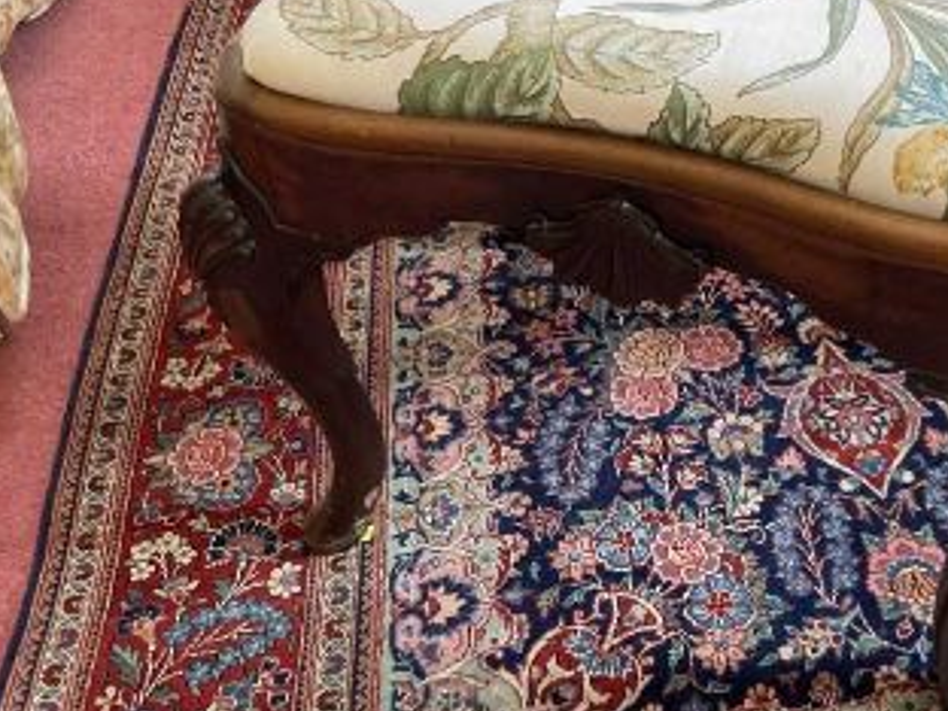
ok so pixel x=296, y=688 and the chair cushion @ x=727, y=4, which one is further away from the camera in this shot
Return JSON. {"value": "pixel x=296, y=688"}
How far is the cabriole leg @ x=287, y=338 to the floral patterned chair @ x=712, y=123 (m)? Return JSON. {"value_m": 0.4}
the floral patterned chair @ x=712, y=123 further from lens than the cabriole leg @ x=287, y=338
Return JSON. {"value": false}
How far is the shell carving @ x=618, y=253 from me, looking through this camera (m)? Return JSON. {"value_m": 1.2}
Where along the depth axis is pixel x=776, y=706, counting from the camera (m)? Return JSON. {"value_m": 1.5}
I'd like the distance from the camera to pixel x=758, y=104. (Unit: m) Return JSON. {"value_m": 1.2}
